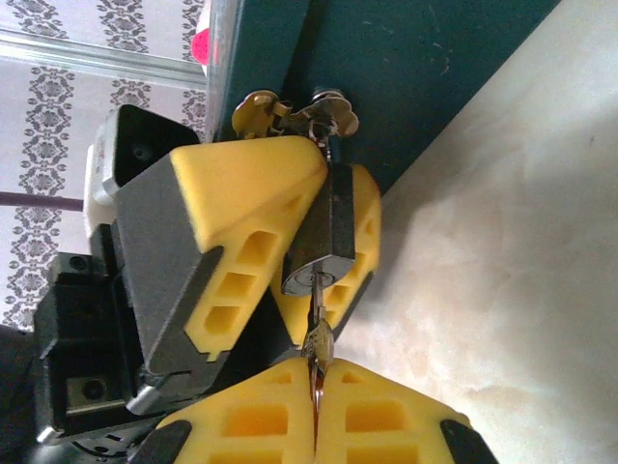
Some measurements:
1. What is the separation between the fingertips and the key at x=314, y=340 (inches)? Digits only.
0.4
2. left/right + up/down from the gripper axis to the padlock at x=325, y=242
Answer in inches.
0.1 right, then 1.1 up
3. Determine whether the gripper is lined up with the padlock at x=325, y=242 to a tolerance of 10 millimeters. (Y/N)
N.
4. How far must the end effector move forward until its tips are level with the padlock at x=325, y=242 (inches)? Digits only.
0.7
